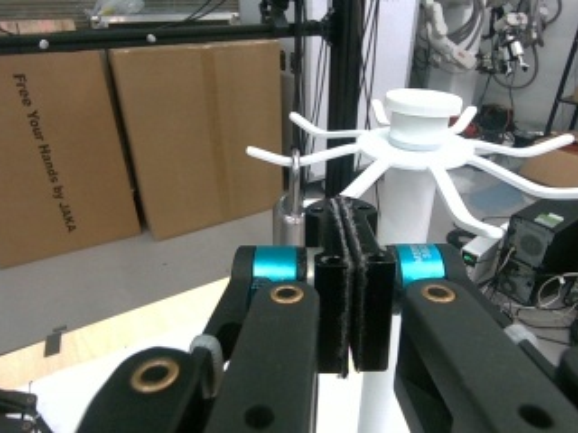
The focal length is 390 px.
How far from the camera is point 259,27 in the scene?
3.819 ft

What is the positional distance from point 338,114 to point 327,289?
4.477ft

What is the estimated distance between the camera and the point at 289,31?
1199mm

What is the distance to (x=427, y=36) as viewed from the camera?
97.48 inches

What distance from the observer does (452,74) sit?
2.71m

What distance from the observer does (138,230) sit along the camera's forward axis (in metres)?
2.01

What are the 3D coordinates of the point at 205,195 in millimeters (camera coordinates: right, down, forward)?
(-425, -106, 2003)

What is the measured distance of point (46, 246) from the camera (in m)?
1.81

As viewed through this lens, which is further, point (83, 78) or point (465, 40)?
point (465, 40)

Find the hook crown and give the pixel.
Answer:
(419, 136)

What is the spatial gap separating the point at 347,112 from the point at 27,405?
1245mm

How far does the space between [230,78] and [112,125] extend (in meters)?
0.56

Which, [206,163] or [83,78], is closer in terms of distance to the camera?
[83,78]

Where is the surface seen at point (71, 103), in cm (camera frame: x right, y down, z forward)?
(-89.0, -46.3, 161.4)

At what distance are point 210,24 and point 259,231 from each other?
109.2 centimetres

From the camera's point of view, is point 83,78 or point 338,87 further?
point 83,78

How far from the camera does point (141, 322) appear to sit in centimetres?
64.9

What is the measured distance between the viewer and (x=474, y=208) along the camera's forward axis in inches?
90.59

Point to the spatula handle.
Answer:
(293, 193)
